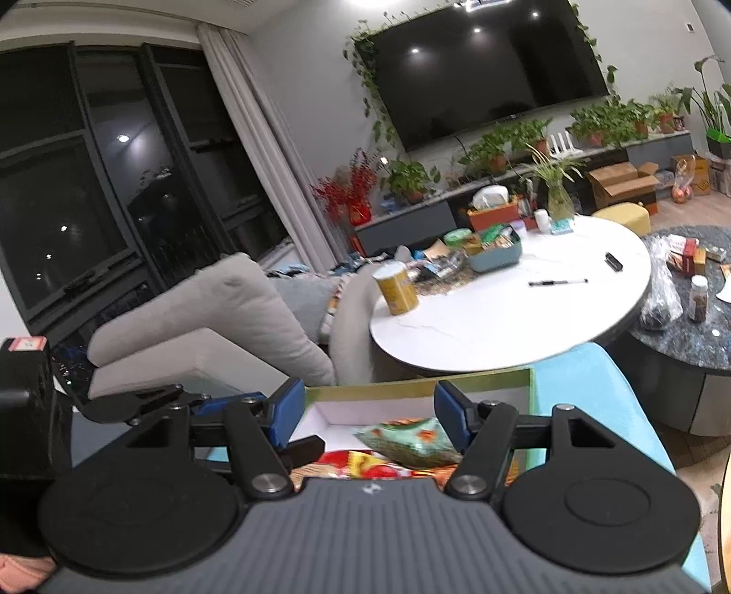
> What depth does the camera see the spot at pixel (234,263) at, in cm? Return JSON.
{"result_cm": 55.3}
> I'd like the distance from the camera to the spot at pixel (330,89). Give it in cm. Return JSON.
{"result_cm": 209.5}
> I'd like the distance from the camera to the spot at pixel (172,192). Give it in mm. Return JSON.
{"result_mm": 1549}
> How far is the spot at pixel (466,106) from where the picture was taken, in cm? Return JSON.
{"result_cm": 193.9}
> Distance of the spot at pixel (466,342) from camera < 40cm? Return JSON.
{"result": false}
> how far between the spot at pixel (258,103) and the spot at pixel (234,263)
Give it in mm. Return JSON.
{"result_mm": 2102}
